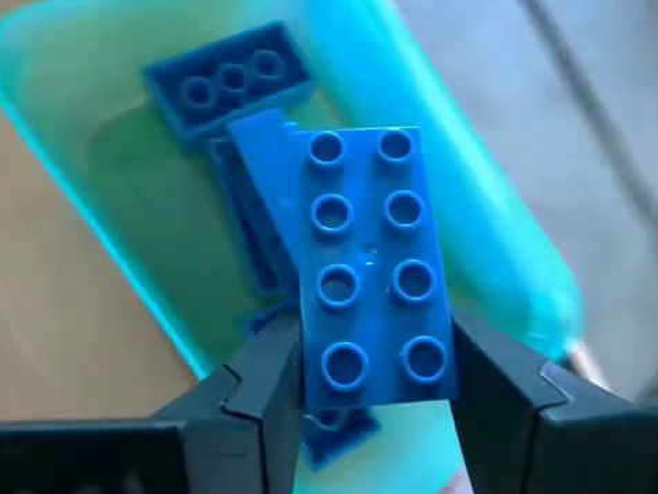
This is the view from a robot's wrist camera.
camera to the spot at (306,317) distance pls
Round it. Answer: 9 cm.
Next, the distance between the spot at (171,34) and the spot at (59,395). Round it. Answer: 15 cm.
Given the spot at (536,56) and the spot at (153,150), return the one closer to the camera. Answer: The spot at (153,150).
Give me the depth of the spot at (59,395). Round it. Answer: 17 cm.
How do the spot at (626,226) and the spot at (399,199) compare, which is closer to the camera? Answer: The spot at (399,199).
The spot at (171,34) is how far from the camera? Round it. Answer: 17 cm.
